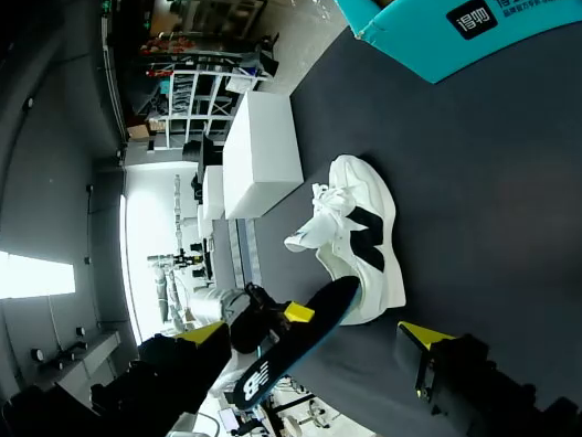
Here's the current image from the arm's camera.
<question>Compute the depth of the spot at (505, 181) in camera coordinates.
A. 0.86 m B. 0.19 m C. 0.40 m D. 0.09 m</question>
<answer>B. 0.19 m</answer>
<question>From where this photo was taken, how far away is the spot at (302, 121)?
A. 0.36 m B. 0.22 m C. 0.61 m D. 0.13 m</question>
<answer>C. 0.61 m</answer>
<question>I'm trying to tell which is farther from the camera, the spot at (197, 237) or the spot at (222, 318).
A. the spot at (222, 318) B. the spot at (197, 237)</question>
<answer>B. the spot at (197, 237)</answer>
<question>Where along the depth axis is the spot at (137, 157), counting from the camera?
A. 2.67 m B. 4.27 m</question>
<answer>B. 4.27 m</answer>
<question>Less than 8 m between the lens and the spot at (139, 191)?
A. No B. Yes</question>
<answer>B. Yes</answer>
